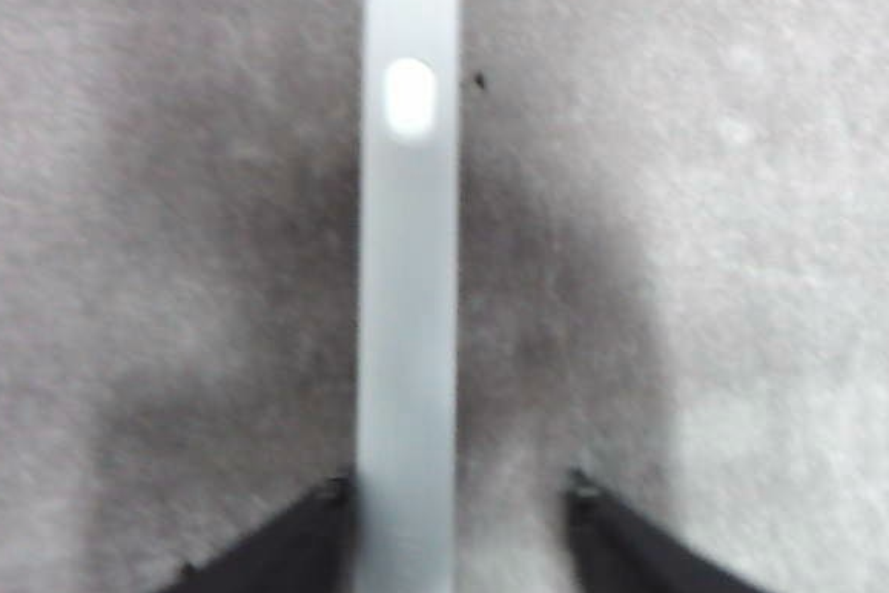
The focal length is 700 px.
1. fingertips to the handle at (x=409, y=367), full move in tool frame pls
Left 0.9 cm; up 2.6 cm; forward 0.0 cm.
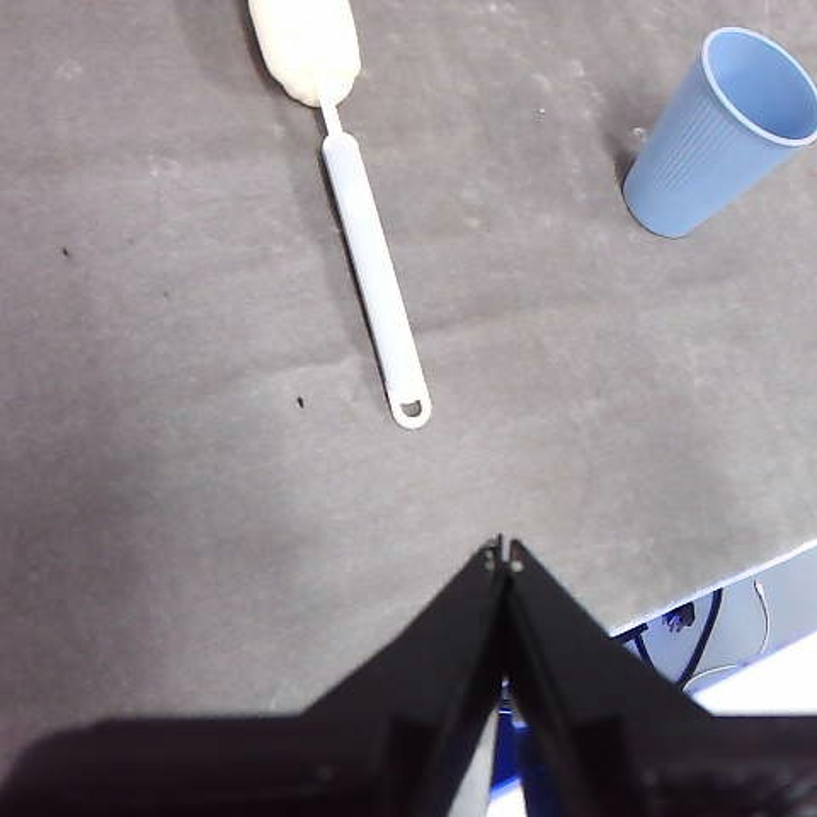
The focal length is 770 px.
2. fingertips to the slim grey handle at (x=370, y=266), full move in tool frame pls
Left 6.7 cm; up 0.3 cm; forward 27.6 cm.
